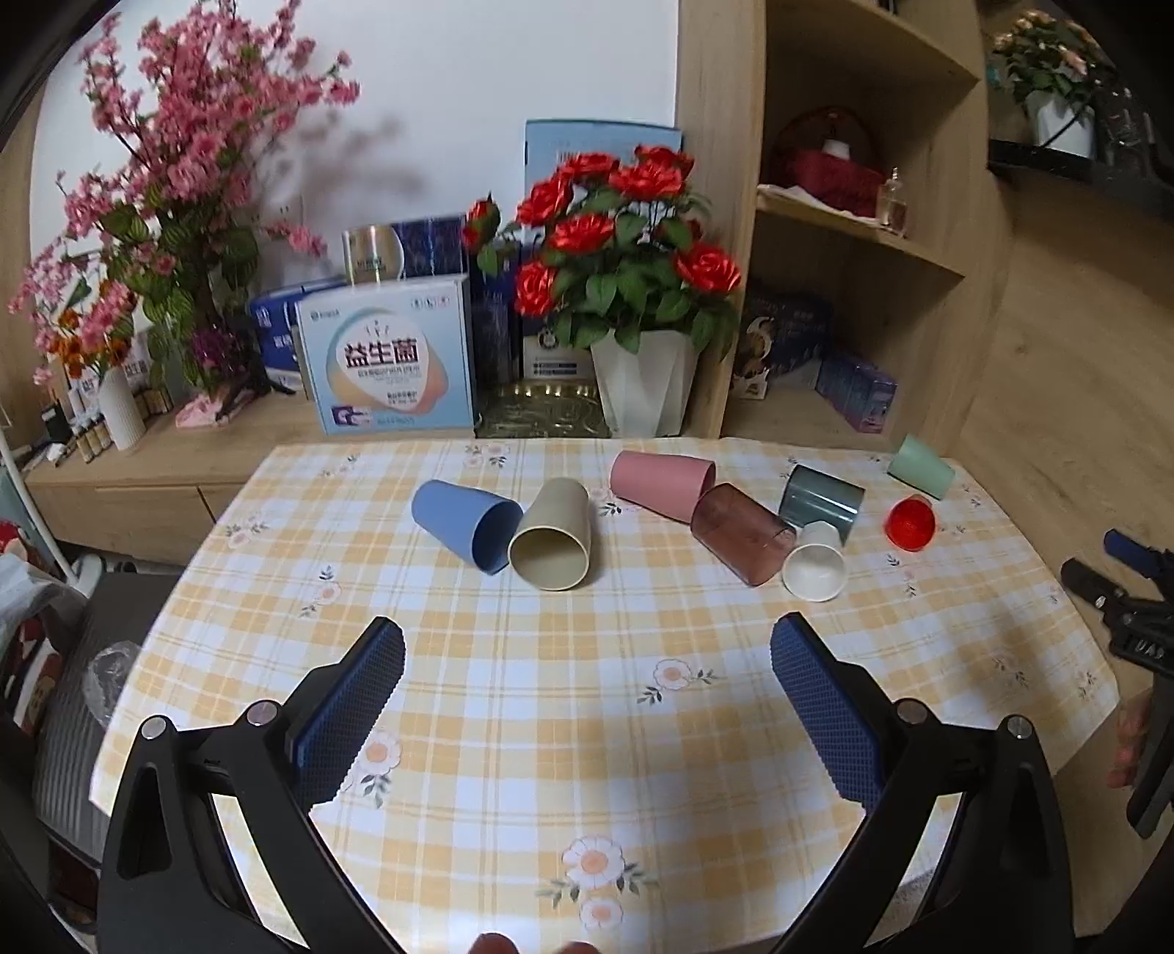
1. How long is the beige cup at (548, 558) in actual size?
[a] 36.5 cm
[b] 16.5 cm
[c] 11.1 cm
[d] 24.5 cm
c
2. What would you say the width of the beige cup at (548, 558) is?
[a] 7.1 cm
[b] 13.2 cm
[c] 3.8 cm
a
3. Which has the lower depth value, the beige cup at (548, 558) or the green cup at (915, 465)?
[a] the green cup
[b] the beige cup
b
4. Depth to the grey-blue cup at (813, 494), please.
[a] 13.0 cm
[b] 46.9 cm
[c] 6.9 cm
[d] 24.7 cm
b
